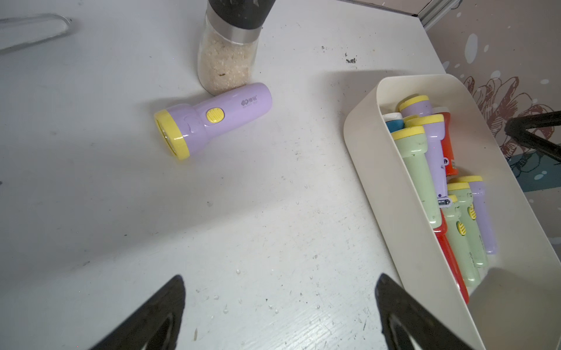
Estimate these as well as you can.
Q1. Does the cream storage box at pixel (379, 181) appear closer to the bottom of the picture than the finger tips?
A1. no

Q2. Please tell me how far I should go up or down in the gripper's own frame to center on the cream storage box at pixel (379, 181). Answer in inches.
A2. 1.5 down

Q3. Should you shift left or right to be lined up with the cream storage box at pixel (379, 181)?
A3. right

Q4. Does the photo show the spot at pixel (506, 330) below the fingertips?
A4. yes

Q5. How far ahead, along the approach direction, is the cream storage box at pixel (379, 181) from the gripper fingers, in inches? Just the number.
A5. 6.2

